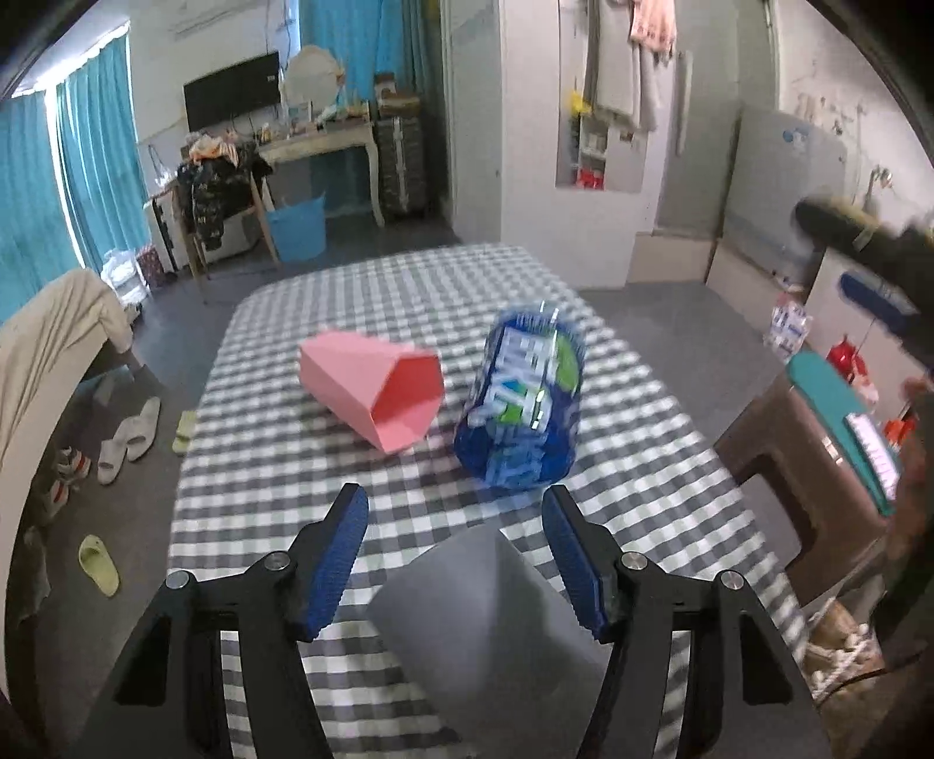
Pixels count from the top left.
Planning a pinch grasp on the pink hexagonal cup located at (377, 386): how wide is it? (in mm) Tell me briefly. 60 mm
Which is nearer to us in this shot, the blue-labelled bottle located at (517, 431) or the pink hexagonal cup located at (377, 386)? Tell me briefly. Looks like the blue-labelled bottle.
